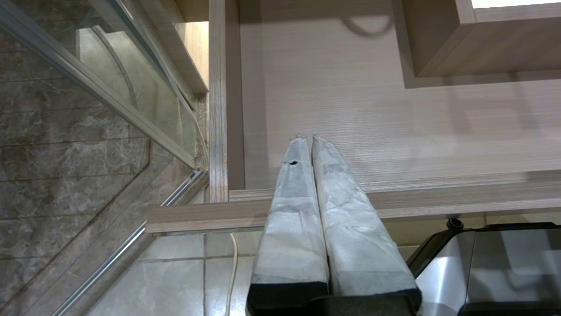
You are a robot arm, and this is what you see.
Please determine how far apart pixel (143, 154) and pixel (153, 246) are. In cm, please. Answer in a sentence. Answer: That's roughly 19.5 centimeters.
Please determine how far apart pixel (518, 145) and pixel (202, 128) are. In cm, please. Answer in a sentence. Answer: That's roughly 54.0 centimeters.
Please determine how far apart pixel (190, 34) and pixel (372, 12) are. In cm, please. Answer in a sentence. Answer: That's roughly 30.9 centimeters.
